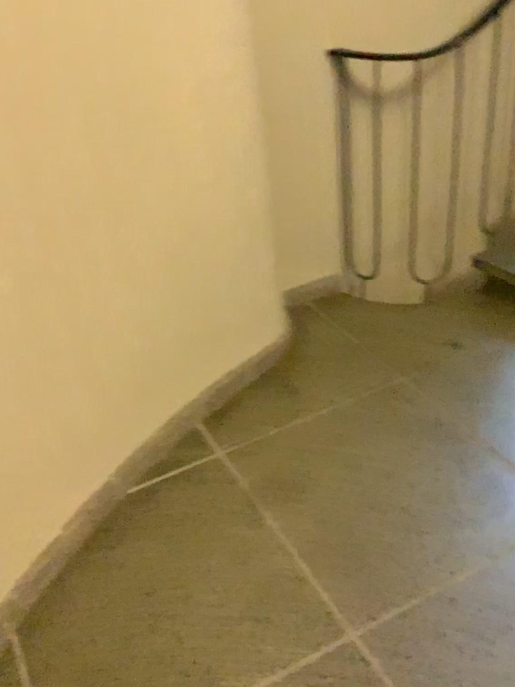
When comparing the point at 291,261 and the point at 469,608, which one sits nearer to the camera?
the point at 469,608

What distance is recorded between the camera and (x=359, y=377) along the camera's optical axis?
7.99ft

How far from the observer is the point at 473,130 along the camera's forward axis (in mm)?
2886

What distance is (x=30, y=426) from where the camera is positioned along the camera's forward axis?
1678 mm

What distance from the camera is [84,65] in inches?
63.6

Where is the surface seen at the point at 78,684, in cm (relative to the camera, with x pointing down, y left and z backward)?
(74, 39, -158)

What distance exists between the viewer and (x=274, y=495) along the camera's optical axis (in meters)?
2.01

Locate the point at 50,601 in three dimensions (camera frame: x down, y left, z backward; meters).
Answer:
(0.63, 0.50, -1.77)

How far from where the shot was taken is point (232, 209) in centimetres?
214

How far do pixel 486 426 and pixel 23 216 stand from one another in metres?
1.44

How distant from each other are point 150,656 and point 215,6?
5.18 ft

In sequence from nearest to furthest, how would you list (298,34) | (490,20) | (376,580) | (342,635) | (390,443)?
1. (342,635)
2. (376,580)
3. (390,443)
4. (298,34)
5. (490,20)

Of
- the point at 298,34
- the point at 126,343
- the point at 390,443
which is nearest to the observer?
the point at 126,343

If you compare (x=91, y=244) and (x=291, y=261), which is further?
(x=291, y=261)

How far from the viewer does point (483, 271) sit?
2834 millimetres

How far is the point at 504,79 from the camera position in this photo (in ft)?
9.28

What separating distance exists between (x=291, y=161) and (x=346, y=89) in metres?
0.31

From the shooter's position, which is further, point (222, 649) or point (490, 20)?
point (490, 20)

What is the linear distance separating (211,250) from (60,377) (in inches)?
24.4

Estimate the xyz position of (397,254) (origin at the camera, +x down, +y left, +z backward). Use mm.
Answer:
(-364, -573, -2947)

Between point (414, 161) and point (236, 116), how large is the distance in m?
1.03

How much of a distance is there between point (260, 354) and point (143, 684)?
115 cm

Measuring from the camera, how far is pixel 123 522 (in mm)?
1976
